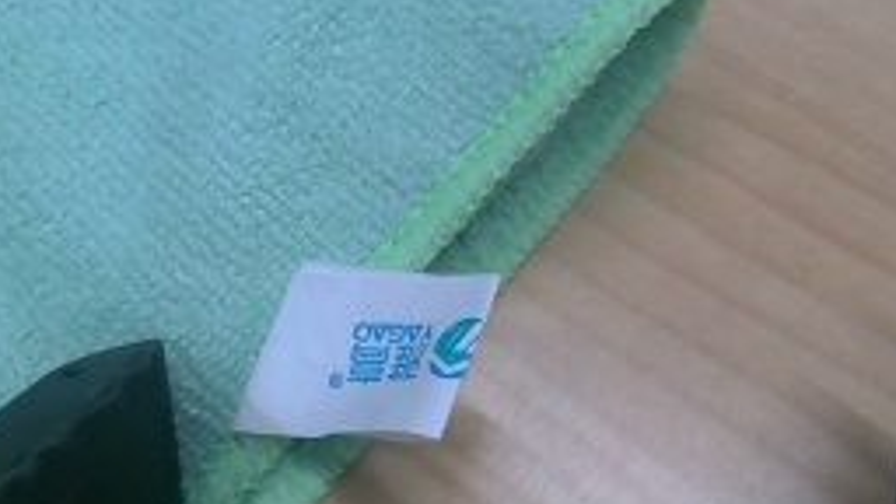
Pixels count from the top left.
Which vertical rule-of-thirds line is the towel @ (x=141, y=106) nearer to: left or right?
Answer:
Left.
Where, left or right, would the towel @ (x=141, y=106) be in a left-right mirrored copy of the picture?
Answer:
Right.
